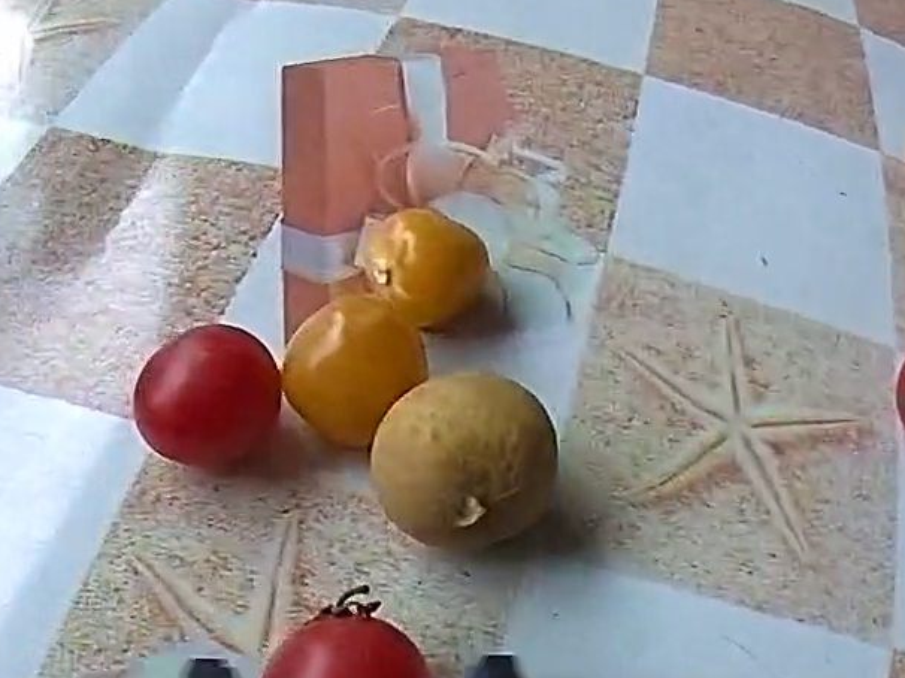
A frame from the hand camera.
Edge to edge, the small red tomato at 206,392 spans 0.9 inches.
Measured in 3D, the distance from the small red tomato at 206,392 to the yellow tomato at 356,359 is 0.9 inches.
